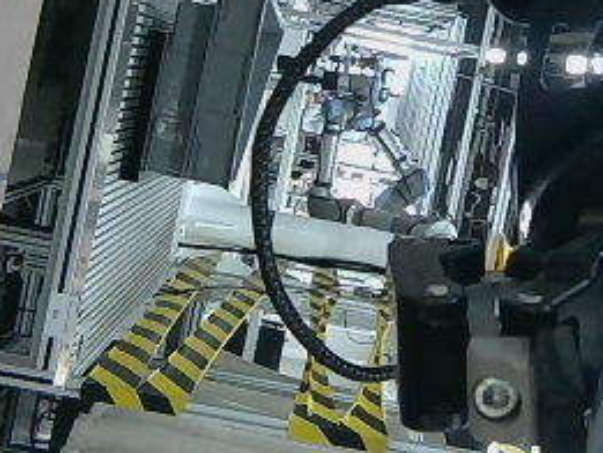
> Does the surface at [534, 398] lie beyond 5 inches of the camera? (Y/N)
Y
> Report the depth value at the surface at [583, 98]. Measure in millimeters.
~293 millimeters
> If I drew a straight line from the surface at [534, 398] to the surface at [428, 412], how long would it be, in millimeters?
~25 millimeters
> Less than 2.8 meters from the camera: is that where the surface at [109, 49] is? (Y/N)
Y
